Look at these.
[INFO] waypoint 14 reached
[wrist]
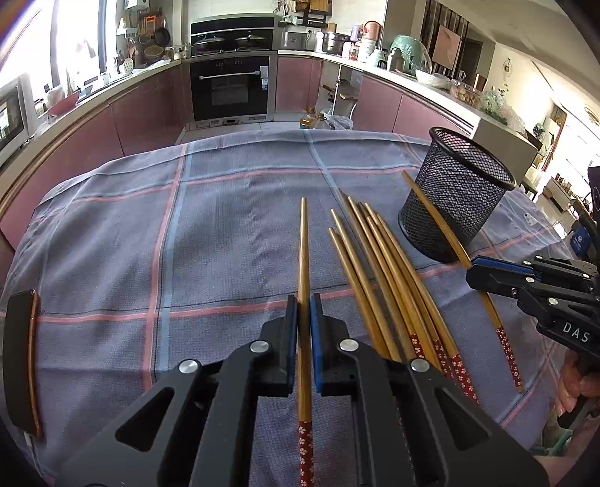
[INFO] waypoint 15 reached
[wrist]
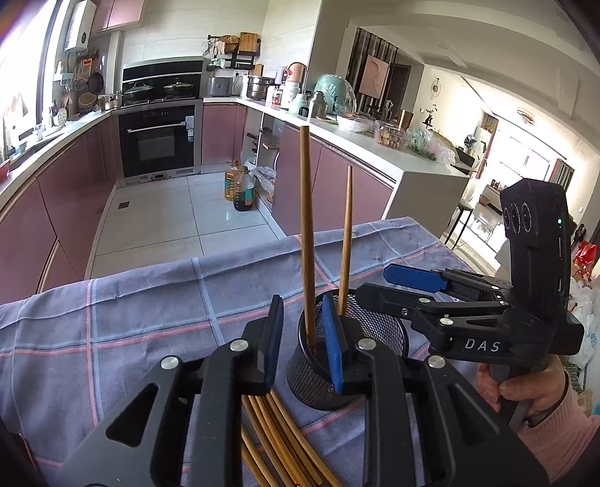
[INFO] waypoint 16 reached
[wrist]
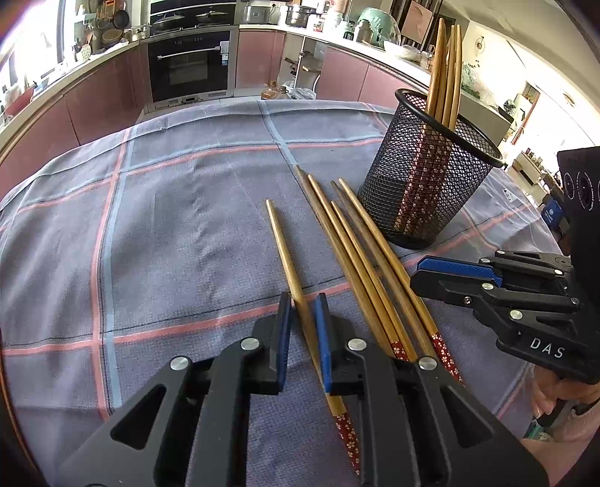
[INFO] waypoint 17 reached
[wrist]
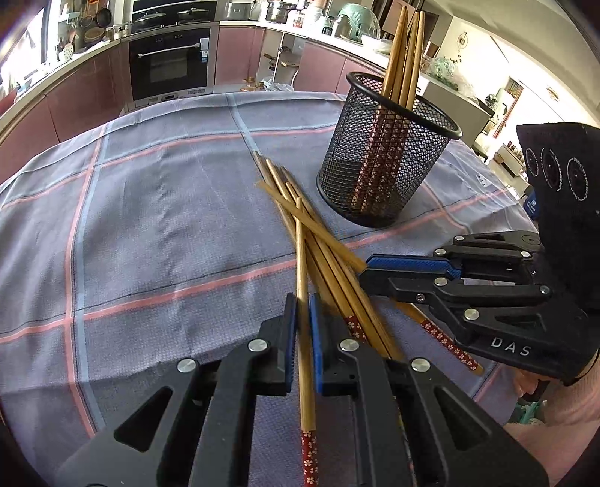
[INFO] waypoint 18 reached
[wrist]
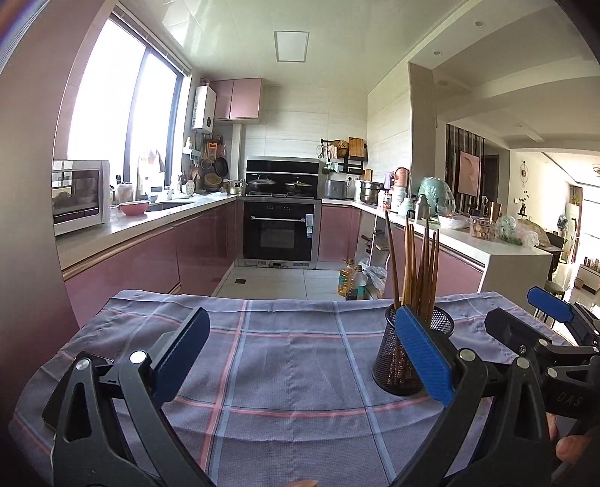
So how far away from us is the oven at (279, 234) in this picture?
98.3 inches.
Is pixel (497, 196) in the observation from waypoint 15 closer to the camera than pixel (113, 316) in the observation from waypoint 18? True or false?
False.
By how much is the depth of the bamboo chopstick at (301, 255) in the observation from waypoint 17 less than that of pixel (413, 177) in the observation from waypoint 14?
5.0 inches.
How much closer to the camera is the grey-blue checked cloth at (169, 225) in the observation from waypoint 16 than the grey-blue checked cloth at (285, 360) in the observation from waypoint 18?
5.8 inches.
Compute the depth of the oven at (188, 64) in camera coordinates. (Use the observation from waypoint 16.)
55.9 inches.
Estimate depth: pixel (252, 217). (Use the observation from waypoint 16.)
6.3 inches.
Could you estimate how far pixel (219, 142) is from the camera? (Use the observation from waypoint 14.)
10.8 inches.
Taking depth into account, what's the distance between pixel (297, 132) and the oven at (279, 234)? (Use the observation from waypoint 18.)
54.2 inches.
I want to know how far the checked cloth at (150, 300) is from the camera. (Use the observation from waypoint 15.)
9.2 inches.
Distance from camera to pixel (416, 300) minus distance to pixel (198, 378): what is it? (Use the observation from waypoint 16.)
2.7 inches.
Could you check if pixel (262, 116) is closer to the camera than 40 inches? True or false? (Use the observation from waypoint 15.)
False.
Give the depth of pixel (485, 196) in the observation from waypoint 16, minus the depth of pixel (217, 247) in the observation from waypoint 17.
4.3 inches.
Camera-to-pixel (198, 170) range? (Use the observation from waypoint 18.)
94.8 inches.
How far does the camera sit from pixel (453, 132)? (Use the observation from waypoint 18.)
111.3 inches.
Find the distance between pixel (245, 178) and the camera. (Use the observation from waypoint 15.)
64.7 inches.
